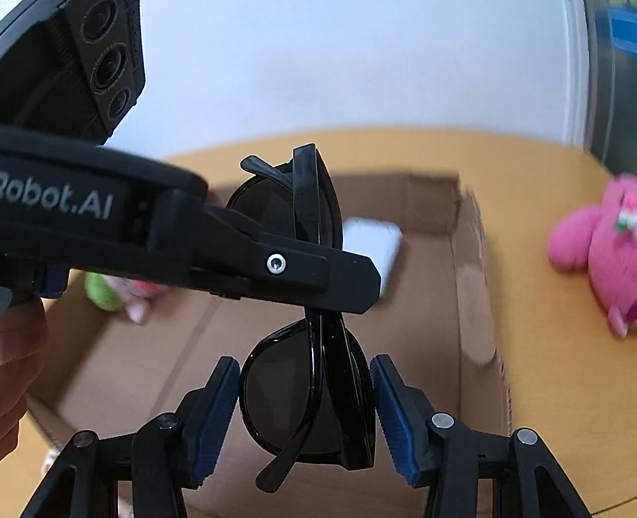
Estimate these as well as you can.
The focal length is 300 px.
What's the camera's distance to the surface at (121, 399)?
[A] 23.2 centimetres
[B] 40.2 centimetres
[A]

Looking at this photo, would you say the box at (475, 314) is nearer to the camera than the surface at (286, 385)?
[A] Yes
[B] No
[B]

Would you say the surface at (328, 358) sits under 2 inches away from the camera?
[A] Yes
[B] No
[B]

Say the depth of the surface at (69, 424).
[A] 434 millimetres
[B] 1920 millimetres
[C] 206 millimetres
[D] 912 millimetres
[C]

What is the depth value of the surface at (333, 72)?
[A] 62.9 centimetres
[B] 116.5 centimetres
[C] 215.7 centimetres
[A]

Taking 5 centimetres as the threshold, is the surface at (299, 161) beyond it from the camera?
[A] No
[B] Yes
[B]

